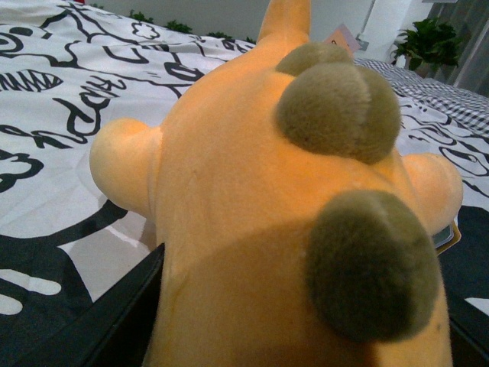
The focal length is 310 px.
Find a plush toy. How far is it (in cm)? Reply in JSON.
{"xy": [260, 230], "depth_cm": 6.3}
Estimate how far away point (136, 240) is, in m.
0.177
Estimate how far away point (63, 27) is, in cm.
58.9
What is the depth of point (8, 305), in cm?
12.8
